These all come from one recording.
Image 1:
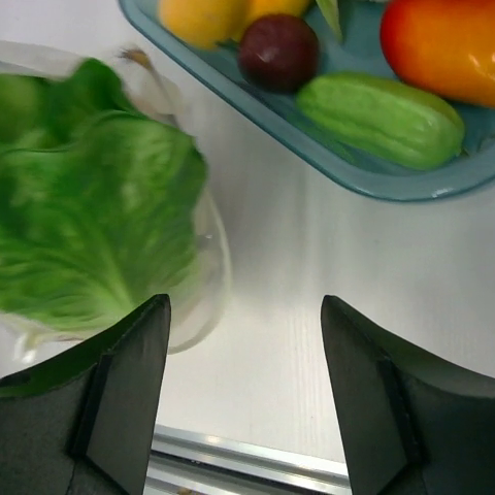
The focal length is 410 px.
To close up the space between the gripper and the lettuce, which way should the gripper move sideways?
left

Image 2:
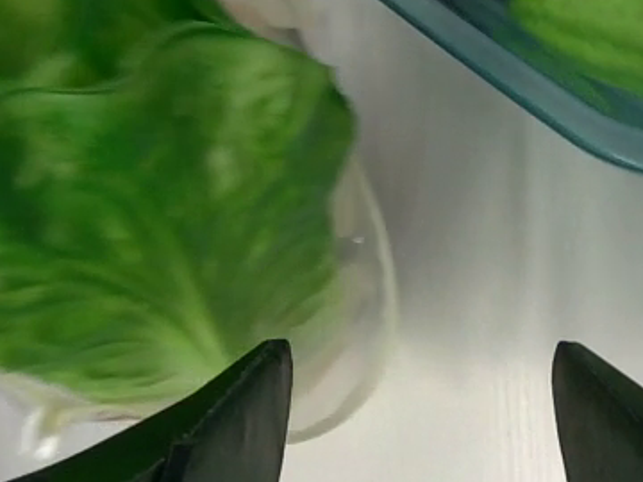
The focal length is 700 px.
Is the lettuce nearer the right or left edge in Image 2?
left

